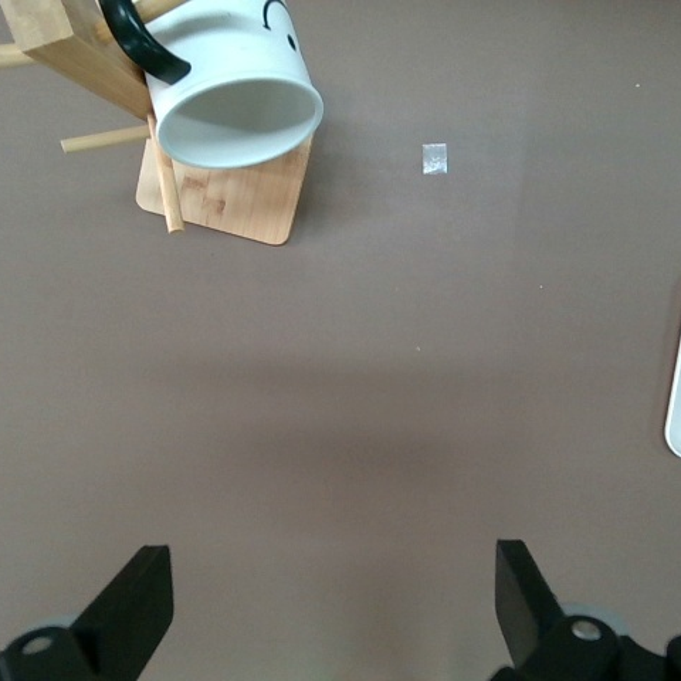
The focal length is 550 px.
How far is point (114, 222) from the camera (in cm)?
57.5
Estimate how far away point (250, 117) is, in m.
0.352
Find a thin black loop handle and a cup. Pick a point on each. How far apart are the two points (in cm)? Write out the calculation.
Thin black loop handle: pixel (142, 48), depth ~ 25.3 cm
Cup: pixel (236, 100), depth ~ 34.8 cm
Gap across the image ~ 2.7 cm
Depth gap = 34.8 - 25.3 = 9.5 cm
Distance = sqrt(gap across the image**2 + depth gap**2) = sqrt(2.7**2 + 9.5**2) = 9.9 cm
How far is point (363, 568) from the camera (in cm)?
64.5
